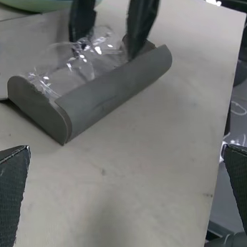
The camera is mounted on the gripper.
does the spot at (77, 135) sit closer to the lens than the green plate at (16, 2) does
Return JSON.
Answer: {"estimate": true}
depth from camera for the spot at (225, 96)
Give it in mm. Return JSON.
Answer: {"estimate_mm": 290}
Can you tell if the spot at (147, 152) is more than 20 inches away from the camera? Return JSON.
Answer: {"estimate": false}
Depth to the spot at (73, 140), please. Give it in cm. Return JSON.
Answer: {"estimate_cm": 18.6}
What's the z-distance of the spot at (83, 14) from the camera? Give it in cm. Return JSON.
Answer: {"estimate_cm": 25.7}
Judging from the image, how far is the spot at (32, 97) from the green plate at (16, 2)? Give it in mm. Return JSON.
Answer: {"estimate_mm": 210}
